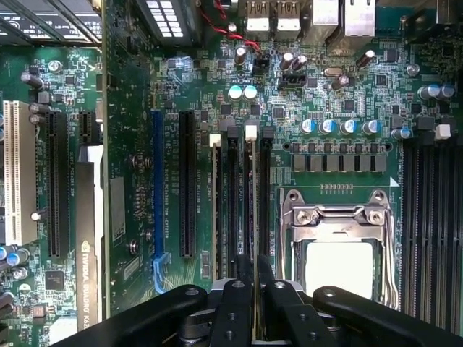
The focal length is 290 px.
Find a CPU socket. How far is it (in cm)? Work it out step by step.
Position in the image: (336, 250)
Edges: (279, 249), (393, 249)
Span in pixels = 393 - 279 = 114 px
Physical span ≈ 7.4 cm
Distance = focal length * physical span / span in pixels = 290 * 7.4 / 114 = 18.8 cm
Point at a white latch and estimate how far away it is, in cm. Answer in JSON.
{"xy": [251, 132], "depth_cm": 16.2}
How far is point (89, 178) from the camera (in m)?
0.113
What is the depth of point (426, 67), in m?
0.183
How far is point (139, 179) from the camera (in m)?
0.148
